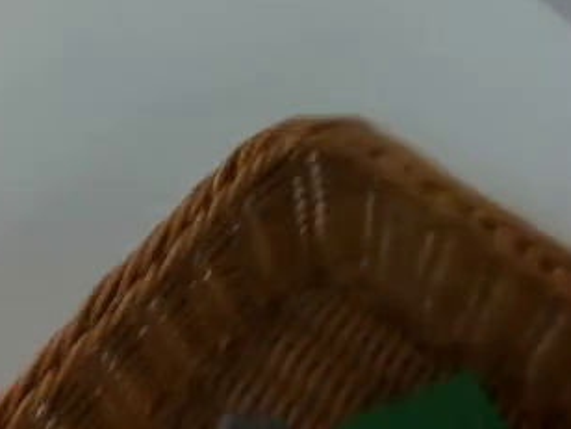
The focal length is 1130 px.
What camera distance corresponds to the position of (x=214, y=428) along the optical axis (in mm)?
399

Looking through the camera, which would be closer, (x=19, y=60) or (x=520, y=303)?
(x=520, y=303)

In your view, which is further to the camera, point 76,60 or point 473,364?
point 76,60

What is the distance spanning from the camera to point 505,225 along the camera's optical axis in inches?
14.72

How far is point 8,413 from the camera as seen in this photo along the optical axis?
347 mm

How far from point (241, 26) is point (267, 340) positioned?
154mm

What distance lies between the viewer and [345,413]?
0.40 m

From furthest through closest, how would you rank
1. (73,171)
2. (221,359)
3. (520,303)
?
(73,171) > (221,359) > (520,303)

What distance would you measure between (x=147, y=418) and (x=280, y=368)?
51 mm

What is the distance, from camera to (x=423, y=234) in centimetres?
39.3

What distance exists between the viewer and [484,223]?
14.79 inches

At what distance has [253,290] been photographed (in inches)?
16.18

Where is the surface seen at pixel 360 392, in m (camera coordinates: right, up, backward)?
(0.026, -0.063, -0.405)

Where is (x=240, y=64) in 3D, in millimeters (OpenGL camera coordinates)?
(-20, 65, -487)

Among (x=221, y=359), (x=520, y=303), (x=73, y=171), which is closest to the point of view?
(x=520, y=303)

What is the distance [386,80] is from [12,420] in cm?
22.1

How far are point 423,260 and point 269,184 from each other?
61mm

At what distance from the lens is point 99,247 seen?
0.45 meters

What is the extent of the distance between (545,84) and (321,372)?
0.16m

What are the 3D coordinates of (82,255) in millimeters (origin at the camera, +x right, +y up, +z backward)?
(-81, -16, -445)

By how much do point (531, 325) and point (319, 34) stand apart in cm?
17.2

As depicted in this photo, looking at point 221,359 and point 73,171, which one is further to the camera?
point 73,171

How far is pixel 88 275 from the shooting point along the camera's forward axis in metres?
0.44
